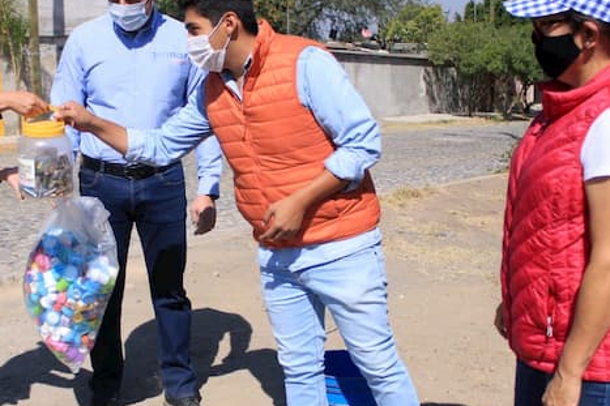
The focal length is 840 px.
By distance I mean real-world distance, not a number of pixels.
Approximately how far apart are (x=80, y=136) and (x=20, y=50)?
57.3 ft

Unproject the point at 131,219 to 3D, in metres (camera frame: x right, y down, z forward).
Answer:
(-0.89, 0.09, 4.26)

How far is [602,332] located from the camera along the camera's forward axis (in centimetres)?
231

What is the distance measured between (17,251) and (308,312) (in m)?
5.43

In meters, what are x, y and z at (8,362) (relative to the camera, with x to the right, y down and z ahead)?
(-1.84, 0.99, 5.05)

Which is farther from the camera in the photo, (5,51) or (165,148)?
(5,51)

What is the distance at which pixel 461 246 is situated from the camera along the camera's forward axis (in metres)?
8.55

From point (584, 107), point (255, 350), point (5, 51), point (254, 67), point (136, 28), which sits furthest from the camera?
point (5, 51)

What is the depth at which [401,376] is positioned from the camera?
11.0ft

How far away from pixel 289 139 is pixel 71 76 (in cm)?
158

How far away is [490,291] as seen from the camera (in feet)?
22.3

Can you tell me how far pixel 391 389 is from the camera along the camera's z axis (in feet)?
10.9

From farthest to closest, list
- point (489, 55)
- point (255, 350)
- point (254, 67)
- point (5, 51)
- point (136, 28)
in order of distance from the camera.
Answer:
1. point (489, 55)
2. point (5, 51)
3. point (255, 350)
4. point (136, 28)
5. point (254, 67)

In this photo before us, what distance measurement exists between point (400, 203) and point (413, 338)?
5.30 meters

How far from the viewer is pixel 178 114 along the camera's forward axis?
3.80 metres

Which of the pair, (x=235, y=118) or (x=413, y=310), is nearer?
(x=235, y=118)

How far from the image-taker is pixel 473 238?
354 inches

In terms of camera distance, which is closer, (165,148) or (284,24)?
(165,148)

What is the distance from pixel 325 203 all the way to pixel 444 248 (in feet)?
17.4

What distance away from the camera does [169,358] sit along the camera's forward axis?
4.34 meters

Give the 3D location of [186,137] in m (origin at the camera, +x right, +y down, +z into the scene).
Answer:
(-0.54, -0.29, 3.74)

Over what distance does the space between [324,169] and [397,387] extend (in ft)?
3.03

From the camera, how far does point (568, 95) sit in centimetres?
241
